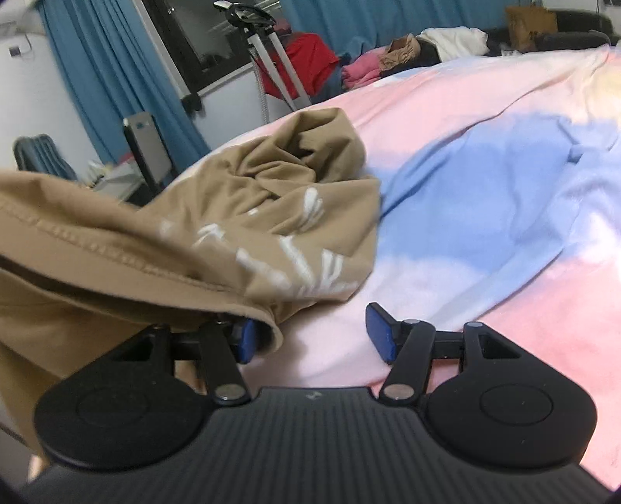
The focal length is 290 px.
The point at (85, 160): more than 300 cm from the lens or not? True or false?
False
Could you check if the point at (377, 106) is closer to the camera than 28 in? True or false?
True
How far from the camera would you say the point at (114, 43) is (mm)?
1076 mm
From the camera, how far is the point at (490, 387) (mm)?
52 mm
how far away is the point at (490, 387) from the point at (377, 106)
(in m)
0.430 m
